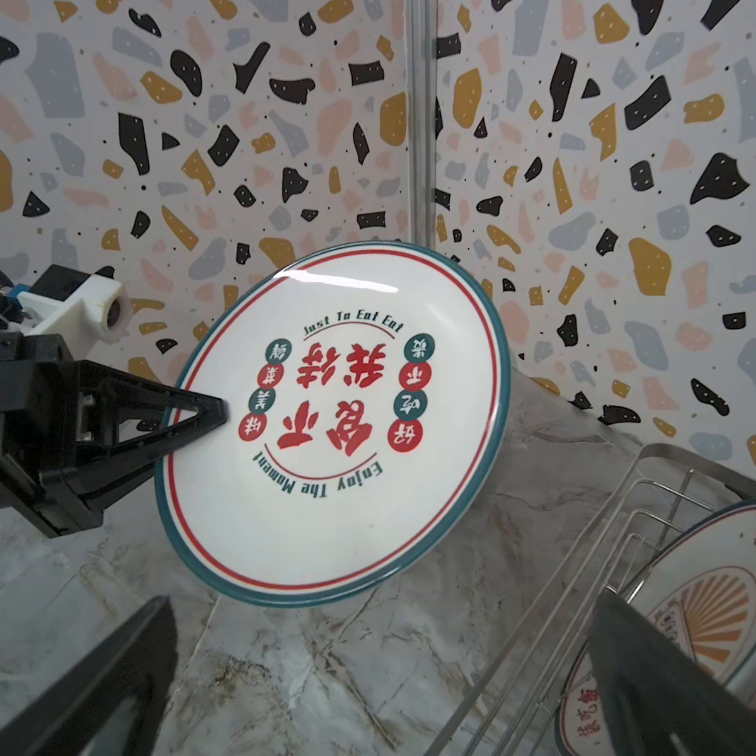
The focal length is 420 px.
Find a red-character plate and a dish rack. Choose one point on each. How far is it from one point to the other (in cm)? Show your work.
Red-character plate: pixel (354, 363), depth ≈ 24.5 cm
Dish rack: pixel (501, 720), depth ≈ 29.5 cm
Gap in the image plane ≈ 25.2 cm
Depth gap = 29.5 − 24.5 = 5.0 cm
Total distance = √(gap in the image plane² + depth gap²) = √(25.2² + 5.0²) = 25.7 cm
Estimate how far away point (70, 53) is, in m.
0.435
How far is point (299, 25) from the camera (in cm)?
52.8
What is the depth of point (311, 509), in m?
0.206
